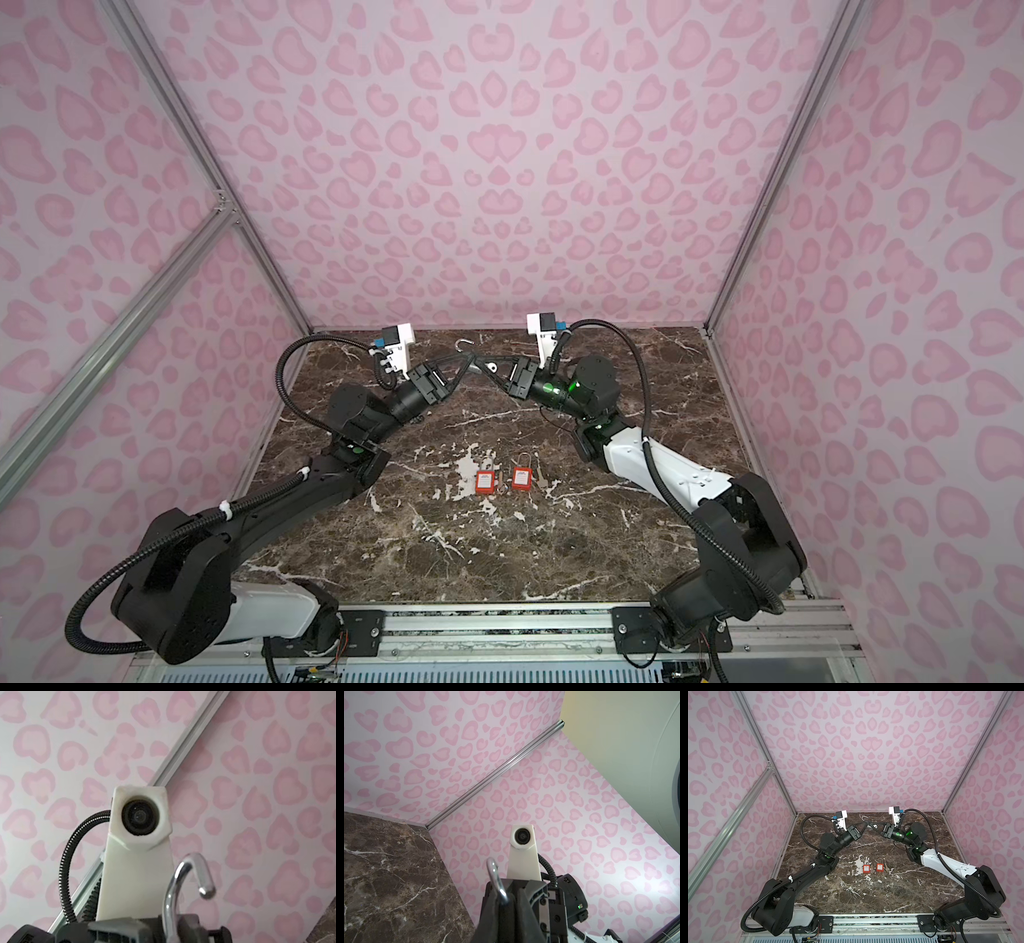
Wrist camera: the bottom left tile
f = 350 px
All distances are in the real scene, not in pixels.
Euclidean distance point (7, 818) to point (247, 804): 18.6 inches
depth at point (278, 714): 27.2 inches
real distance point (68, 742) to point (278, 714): 16.5 inches
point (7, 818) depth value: 27.0 inches
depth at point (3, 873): 27.2 inches
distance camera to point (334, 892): 28.3 inches
